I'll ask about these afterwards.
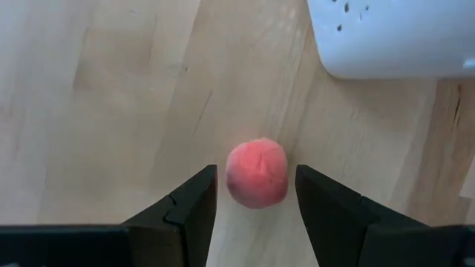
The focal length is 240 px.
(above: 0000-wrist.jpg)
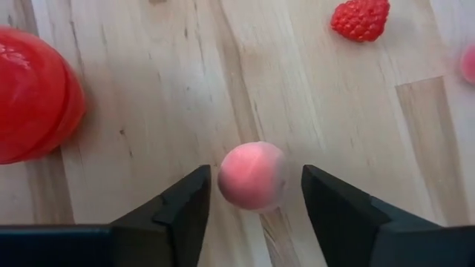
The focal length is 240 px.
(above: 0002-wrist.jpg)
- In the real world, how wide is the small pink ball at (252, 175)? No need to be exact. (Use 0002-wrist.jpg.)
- 1 inch
